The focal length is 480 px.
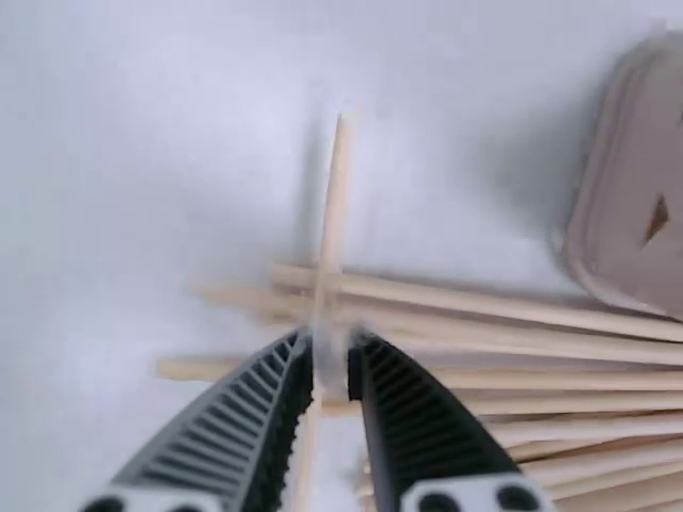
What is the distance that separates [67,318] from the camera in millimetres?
155

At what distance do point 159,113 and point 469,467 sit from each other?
12.1cm

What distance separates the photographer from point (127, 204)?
0.479 ft

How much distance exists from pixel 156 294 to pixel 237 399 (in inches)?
2.65

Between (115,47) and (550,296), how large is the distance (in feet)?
0.480

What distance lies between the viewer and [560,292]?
0.489ft

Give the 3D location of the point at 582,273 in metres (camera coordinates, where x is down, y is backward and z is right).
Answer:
(0.005, -0.145, 0.072)

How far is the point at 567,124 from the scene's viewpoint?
0.138m

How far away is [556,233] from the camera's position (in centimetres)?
14.5

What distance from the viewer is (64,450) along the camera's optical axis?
0.166m

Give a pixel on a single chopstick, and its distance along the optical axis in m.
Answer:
[334,203], 0.142 m

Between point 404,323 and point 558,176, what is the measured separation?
0.062m

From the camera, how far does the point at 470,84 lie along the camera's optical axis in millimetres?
135

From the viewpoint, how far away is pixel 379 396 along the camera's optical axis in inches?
4.10

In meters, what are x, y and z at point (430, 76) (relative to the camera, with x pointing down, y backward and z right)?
(-0.051, -0.135, 0.025)
